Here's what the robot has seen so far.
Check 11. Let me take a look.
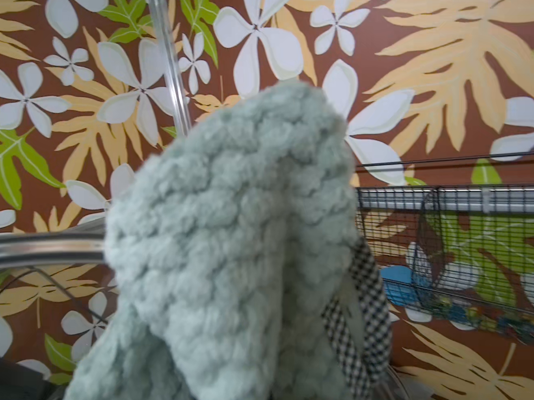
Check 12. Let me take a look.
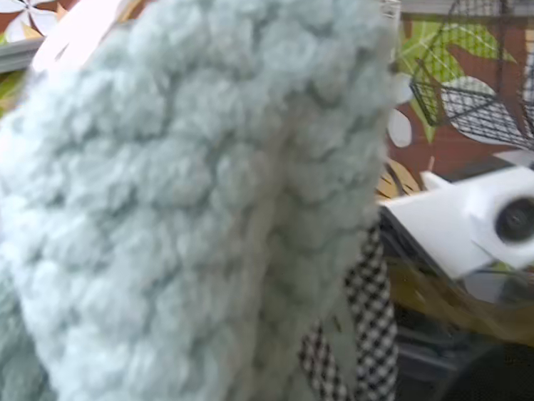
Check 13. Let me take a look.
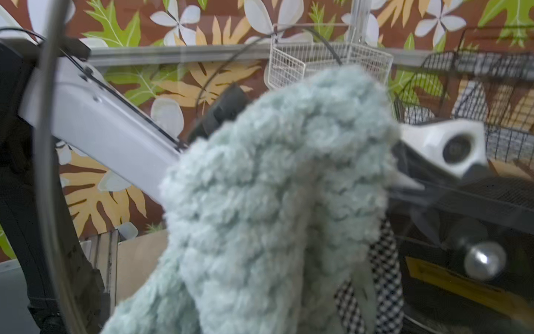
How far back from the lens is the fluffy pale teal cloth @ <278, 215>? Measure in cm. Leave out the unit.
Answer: 6
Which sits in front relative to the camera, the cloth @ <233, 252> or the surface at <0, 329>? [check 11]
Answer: cloth @ <233, 252>
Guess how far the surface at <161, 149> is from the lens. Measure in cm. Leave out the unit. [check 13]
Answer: 22
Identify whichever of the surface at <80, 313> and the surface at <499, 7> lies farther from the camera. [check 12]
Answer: surface at <499, 7>
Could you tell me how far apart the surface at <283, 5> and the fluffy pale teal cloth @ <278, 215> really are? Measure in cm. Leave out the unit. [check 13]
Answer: 70
